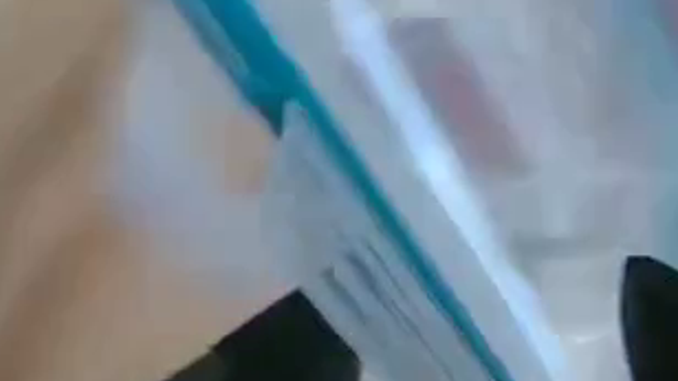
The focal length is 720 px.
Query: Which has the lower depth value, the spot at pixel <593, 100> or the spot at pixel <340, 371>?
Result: The spot at pixel <340, 371>.
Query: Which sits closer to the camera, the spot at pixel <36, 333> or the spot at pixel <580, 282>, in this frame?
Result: The spot at pixel <36, 333>.
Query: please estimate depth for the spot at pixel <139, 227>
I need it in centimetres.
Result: 19.8 centimeters.
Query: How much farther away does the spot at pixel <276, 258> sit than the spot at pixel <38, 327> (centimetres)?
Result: 4.6 centimeters.
